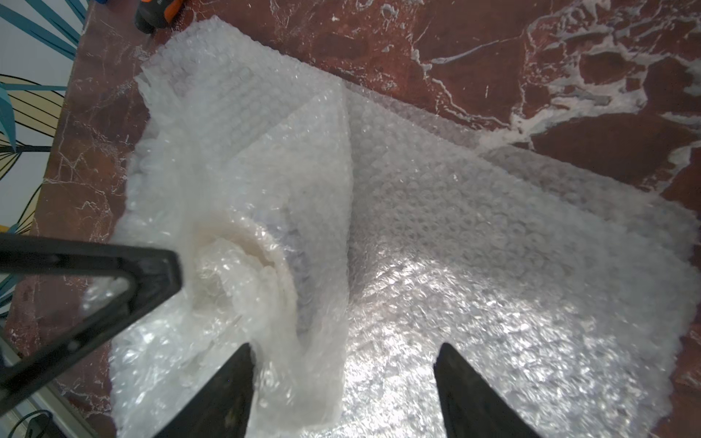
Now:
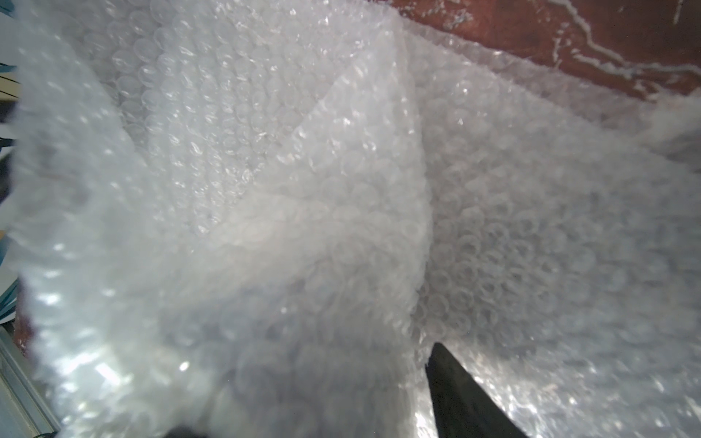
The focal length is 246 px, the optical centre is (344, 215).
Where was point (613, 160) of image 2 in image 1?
[464, 162]
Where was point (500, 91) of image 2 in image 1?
[411, 125]
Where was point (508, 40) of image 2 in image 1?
[415, 98]
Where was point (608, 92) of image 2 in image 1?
[460, 128]
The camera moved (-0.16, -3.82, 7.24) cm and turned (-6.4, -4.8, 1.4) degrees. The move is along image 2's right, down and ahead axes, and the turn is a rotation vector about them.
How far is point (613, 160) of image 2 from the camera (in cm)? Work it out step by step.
Same point in image 1: (464, 162)
Lens distortion: small
Corrected for the turn = (464, 162) rotated by (6.4, 4.8, -1.4) degrees = (493, 126)
Parallax in x = 493 - 613 = -120 px
Pixels from centre = 493 - 344 = 149 px
Depth = (focal length × move right - pixels from centre × move ahead) / parallax = (246 × (-0.16) - 149 × 7.24) / (-120) = (-39.36 - 1078.76) / (-120) = -1118.12 / (-120) = 9.3 cm
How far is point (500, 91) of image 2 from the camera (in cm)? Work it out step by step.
Same point in image 1: (411, 125)
Lens distortion: small, but non-square pixels can throw off triangulation
Estimated depth ≈ 10.6 cm
